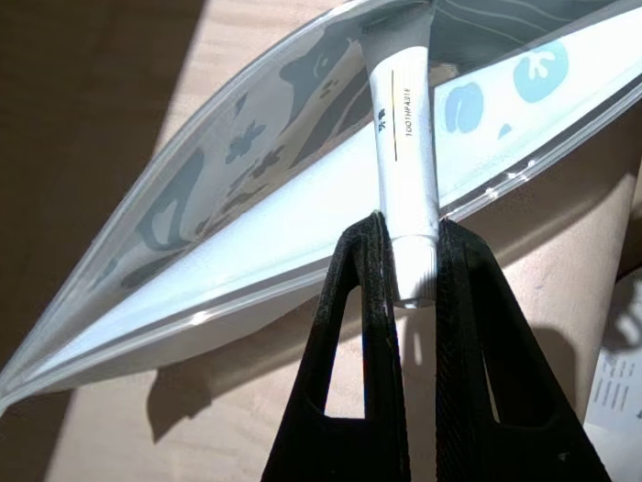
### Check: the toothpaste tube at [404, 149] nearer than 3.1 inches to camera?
no

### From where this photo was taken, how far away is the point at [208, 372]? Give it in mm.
About 260 millimetres from the camera.

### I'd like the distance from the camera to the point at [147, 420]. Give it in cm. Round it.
Looks like 26 centimetres.

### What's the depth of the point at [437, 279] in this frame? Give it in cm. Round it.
The camera is 11 centimetres from the point at [437, 279].

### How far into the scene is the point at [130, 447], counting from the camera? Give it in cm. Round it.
I'd say 26 centimetres.

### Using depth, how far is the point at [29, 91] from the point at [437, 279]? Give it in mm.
My estimate is 277 millimetres.

